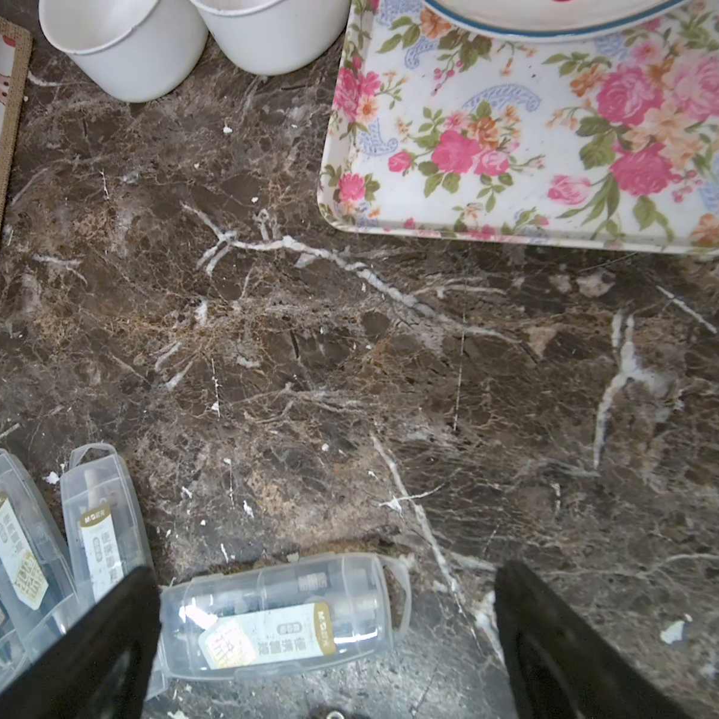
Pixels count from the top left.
vertical error from the tool axis to the plate @ column 518, row 23, wrist view (mm; use signs: + is up) = 138
the plate @ column 518, row 23 distance from lens (mm) = 208
hand lateral shift for the plate @ column 518, row 23 (mm; positive means right) = 97
